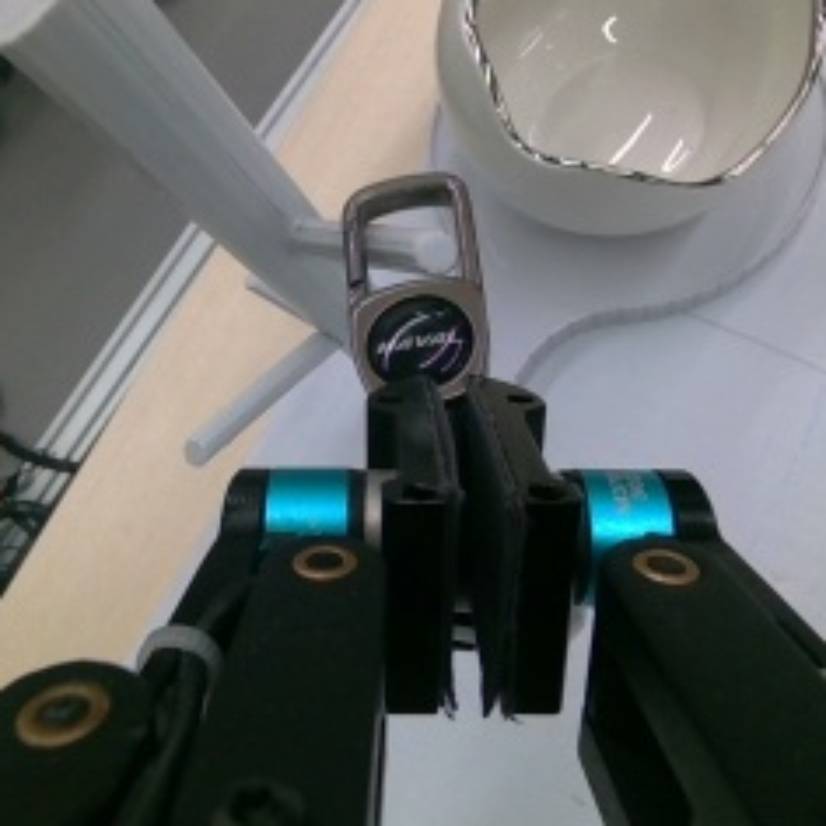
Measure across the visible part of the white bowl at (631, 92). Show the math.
Actual size ≈ 11.4 cm
Edges: (456, 112), (796, 112)
Apparent size = 796 - 456 = 340 px
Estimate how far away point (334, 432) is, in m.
0.346
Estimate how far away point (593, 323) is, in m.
0.320
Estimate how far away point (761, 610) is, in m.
0.066
